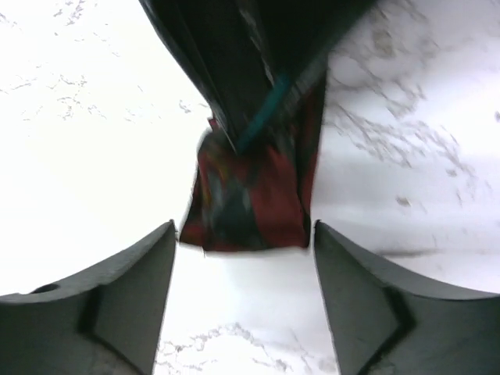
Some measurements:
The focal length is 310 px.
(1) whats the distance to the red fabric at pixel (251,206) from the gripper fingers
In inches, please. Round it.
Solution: 1 inch.
